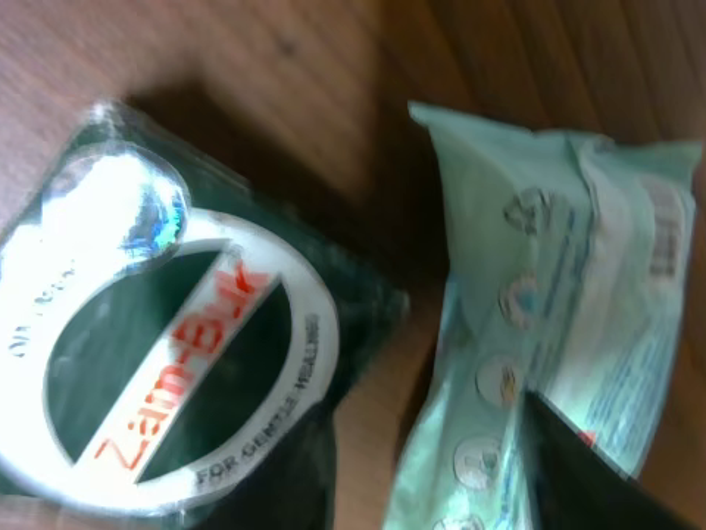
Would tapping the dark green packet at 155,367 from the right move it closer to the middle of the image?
no
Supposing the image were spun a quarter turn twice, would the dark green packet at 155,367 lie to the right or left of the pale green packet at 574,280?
right
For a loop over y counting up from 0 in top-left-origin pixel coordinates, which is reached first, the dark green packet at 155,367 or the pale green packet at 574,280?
the pale green packet
